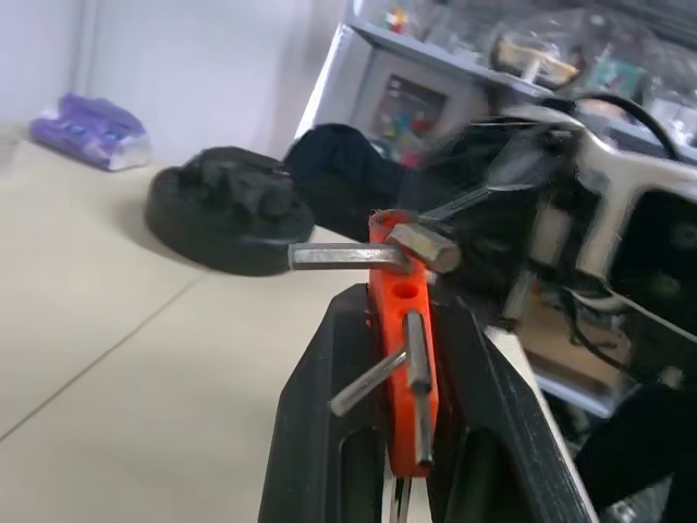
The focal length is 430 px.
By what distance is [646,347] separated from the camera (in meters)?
0.145

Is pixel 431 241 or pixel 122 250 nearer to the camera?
pixel 431 241

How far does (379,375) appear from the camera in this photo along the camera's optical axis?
0.061 metres

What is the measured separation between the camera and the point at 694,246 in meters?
0.132

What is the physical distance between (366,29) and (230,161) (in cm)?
116.7

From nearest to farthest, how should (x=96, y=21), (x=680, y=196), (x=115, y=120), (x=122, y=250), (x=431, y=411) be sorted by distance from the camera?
(x=431, y=411), (x=680, y=196), (x=122, y=250), (x=115, y=120), (x=96, y=21)

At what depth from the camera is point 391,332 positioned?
68mm

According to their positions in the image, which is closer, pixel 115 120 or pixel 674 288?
pixel 674 288

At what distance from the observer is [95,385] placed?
25.9 centimetres

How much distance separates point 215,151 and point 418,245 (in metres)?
0.493

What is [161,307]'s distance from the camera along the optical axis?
1.145ft

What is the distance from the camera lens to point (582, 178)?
5.88 inches

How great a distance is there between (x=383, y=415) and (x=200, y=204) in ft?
1.352

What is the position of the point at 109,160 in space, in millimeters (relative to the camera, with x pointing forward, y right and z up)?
(529, -293, 130)

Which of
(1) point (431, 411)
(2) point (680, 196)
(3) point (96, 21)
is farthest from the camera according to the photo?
(3) point (96, 21)

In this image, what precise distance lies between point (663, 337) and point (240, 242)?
0.356 meters

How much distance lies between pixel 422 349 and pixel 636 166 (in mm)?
121

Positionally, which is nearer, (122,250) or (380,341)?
(380,341)

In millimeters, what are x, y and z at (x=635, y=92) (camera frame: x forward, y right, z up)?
(1400, 956, 573)

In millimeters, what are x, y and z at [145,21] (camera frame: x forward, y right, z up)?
(831, -392, 477)

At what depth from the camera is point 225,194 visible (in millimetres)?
443

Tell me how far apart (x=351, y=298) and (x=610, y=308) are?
0.366ft

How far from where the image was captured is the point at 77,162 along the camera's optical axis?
1.718 feet
